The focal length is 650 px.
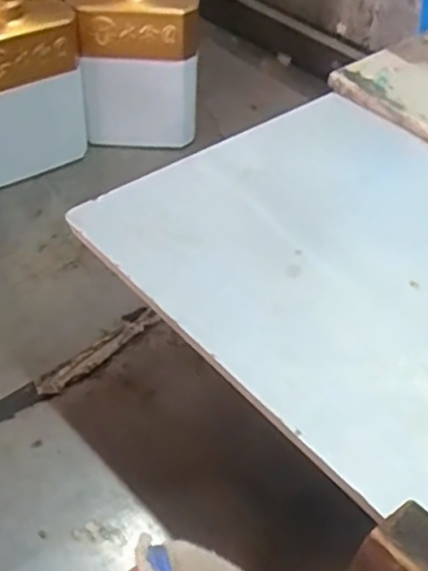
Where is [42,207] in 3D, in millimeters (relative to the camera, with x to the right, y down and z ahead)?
(-149, -67, 565)

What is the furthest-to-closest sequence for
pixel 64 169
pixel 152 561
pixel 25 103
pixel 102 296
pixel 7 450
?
1. pixel 64 169
2. pixel 25 103
3. pixel 102 296
4. pixel 7 450
5. pixel 152 561

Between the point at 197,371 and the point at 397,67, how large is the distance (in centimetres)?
27.3

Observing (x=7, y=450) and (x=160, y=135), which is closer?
(x=7, y=450)

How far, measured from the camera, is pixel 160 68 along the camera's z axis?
0.57 metres

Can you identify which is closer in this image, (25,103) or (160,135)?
(25,103)

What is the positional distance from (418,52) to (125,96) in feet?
0.80

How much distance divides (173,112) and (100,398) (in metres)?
0.29

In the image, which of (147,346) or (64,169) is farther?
(64,169)

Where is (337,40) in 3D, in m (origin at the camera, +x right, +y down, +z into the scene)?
(0.136, -0.270, 0.745)

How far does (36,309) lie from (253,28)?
459mm

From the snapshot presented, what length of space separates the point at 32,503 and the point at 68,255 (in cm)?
22.3

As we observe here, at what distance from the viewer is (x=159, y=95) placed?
0.58 meters

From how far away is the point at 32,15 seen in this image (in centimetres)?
52.0

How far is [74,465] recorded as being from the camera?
399 millimetres

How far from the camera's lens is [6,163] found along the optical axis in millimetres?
577

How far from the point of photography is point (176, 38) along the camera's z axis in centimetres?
56.2

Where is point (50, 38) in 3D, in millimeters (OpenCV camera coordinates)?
(-129, -194, 525)

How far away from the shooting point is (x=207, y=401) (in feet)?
1.49

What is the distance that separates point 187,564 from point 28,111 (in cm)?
44.3

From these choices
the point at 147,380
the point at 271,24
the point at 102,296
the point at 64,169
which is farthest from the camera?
the point at 271,24

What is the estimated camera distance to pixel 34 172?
1.958 ft

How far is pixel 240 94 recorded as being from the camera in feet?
2.67
